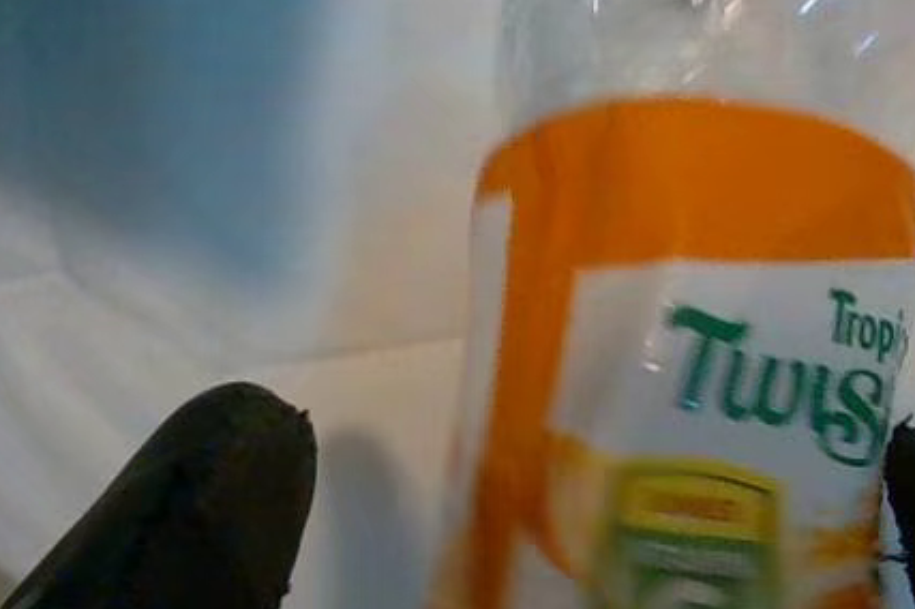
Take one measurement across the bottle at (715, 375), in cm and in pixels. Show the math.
Physical size ~ 4.4 cm
Edge pixels: (467, 367), (895, 381)
Apparent size = sqrt((895 - 467)**2 + (381 - 367)**2) = 428 px
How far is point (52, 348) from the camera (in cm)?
15.1
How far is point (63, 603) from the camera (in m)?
0.061
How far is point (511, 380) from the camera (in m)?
0.087
